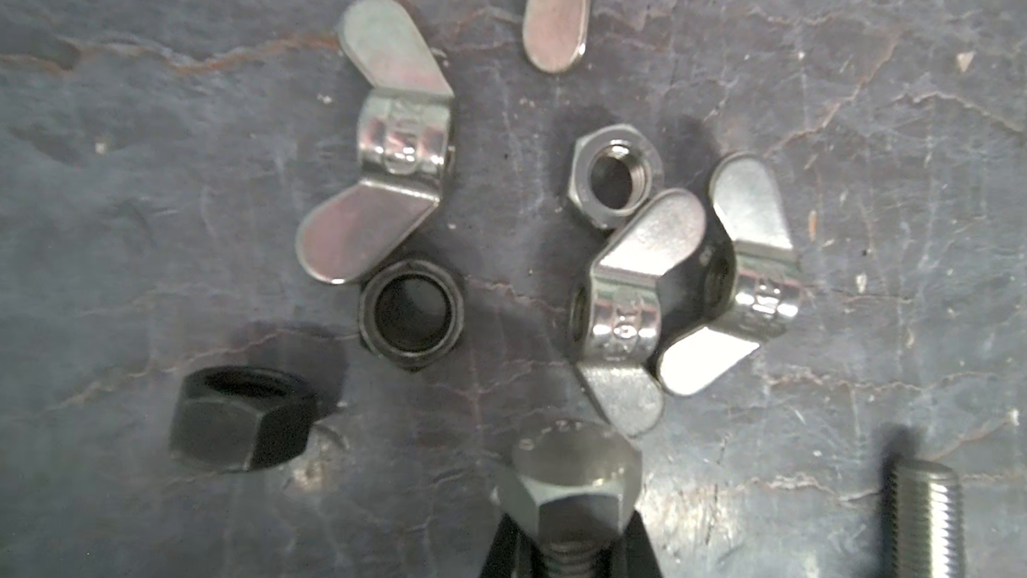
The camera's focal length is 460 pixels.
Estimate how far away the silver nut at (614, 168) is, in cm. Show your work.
Physical size ~ 2.1 cm
Opposite edges: (576, 206), (646, 138)
Size in the image = sqrt((646 - 576)**2 + (206 - 138)**2) = 98 px
Distance = focal length * physical size / size in the image = 460 * 2.1 / 98 = 9.9 cm
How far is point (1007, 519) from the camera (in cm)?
14.3
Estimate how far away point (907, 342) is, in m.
0.132
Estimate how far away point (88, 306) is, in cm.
9.2
